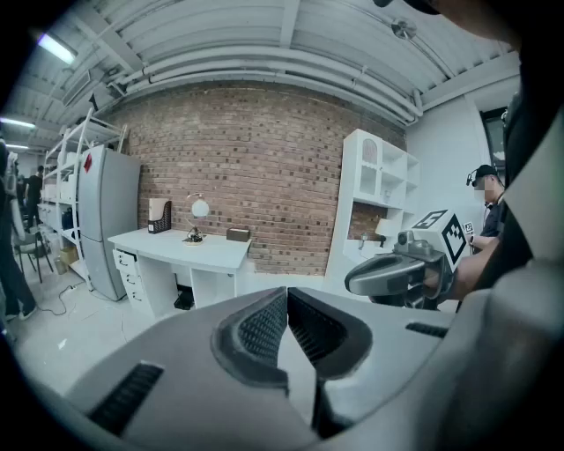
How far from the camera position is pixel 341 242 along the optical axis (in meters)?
1.172

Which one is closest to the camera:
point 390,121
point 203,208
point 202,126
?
point 203,208

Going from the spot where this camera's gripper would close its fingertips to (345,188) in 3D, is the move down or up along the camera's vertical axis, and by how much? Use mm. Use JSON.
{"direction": "up", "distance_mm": 394}

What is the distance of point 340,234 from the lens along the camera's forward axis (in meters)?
1.202

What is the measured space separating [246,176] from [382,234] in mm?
1543

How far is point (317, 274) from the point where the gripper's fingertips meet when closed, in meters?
1.516

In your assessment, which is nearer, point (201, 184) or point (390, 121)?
point (201, 184)

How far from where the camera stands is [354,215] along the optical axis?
4.627ft

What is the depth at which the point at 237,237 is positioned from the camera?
1.166m

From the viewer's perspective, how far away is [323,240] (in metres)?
1.416

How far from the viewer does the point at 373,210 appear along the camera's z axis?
1.426 meters

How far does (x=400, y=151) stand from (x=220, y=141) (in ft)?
6.160

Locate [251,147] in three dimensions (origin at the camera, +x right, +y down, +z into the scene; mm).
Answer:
(-317, -748, 1170)

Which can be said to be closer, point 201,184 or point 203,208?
point 203,208

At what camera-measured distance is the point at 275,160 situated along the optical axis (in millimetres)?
1219

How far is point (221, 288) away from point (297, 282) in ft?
2.823

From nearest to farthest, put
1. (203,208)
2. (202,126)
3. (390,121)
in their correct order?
1. (203,208)
2. (202,126)
3. (390,121)

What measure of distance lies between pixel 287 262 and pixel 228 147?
4.387 feet

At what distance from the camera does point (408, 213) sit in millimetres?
1239

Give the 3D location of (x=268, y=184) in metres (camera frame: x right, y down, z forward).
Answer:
(-0.153, -0.385, 1.251)

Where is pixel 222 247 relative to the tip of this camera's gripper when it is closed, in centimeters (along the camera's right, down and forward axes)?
(-49.3, 12.7, 87.3)

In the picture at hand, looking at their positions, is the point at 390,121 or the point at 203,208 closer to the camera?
the point at 203,208

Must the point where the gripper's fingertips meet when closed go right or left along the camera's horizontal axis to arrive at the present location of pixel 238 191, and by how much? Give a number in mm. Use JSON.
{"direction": "left", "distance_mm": 451}

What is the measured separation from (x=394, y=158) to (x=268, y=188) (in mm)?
1488

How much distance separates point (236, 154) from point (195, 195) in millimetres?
586

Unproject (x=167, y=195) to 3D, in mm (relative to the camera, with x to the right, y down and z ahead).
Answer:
(-1239, -311, 1136)

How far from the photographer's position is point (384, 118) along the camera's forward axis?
1.260 metres
